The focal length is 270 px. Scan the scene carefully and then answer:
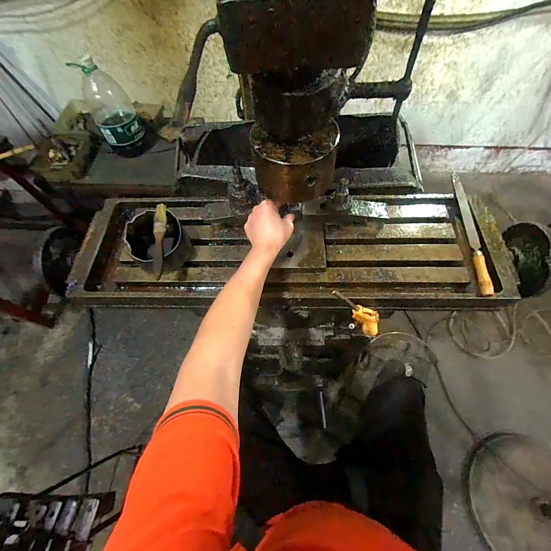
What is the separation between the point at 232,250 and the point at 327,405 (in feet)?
3.077

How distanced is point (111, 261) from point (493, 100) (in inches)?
74.50

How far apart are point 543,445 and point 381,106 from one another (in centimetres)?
169.5

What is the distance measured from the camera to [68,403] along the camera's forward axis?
1226 millimetres

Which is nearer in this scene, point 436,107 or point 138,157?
point 138,157

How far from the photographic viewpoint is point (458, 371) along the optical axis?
3.990 feet

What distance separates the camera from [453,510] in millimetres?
980

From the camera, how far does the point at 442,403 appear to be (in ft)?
3.830

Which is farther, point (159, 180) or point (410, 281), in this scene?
point (159, 180)

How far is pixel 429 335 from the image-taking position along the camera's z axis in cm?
129.3

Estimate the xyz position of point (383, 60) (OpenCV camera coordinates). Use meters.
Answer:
(0.503, -0.999, 1.287)

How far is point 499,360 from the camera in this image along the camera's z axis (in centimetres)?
121.6

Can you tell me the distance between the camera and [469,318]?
1.282 meters

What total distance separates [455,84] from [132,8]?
1.515 meters

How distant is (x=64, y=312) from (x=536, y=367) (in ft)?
7.539

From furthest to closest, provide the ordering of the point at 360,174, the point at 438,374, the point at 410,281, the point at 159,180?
1. the point at 159,180
2. the point at 438,374
3. the point at 360,174
4. the point at 410,281

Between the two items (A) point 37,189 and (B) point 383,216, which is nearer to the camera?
(B) point 383,216

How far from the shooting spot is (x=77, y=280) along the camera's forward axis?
0.518m

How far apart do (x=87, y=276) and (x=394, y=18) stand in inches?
59.33

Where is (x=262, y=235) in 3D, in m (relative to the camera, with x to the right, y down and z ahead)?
(-0.020, -0.064, 0.445)

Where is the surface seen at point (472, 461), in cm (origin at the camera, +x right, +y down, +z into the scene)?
(77.4, 73.5, 105.1)

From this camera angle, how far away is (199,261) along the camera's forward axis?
1.763 ft

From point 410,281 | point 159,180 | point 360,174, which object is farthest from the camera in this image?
point 159,180
